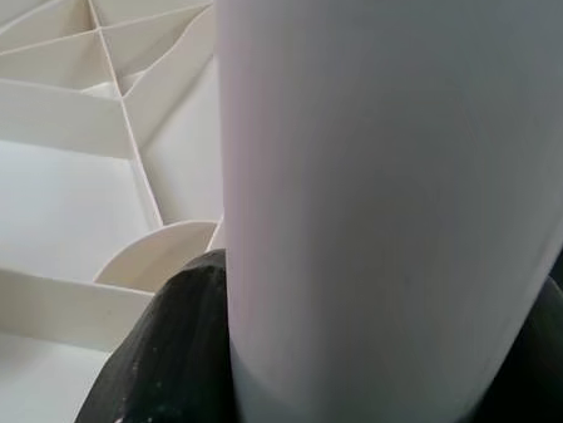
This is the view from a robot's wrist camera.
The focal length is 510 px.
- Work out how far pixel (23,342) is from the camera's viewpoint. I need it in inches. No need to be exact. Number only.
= 6
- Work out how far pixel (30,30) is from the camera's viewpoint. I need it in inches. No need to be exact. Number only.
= 12
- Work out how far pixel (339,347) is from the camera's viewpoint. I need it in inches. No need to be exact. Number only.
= 2
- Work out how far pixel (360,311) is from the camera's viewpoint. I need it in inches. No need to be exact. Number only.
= 2
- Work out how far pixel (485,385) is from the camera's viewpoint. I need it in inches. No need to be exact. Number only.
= 2
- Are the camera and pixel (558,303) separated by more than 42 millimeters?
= yes
